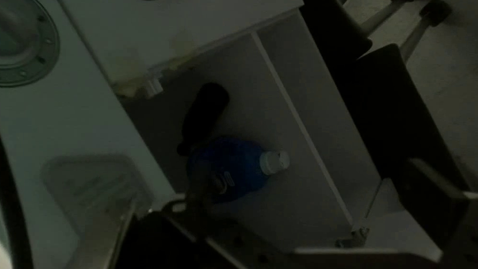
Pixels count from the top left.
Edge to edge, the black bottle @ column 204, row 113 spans 3.8 cm.
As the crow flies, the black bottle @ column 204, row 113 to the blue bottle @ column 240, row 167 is 7.7 cm.
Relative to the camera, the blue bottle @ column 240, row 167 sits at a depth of 38.7 cm.
